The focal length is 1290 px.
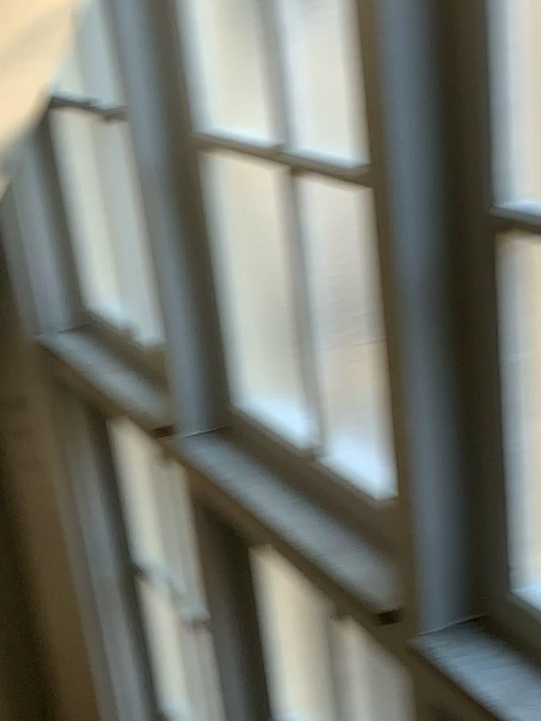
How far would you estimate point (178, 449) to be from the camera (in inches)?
165

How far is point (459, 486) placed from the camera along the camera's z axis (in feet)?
9.32

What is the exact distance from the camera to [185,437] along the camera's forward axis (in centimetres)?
417

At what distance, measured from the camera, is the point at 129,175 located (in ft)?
13.7

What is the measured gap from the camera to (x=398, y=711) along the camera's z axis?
3.11 meters

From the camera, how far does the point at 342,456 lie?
3.89m

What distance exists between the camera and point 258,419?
4173mm

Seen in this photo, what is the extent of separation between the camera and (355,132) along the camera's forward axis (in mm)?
2892

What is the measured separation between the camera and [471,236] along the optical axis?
264cm

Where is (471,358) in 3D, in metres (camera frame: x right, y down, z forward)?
(0.43, 0.00, 2.74)
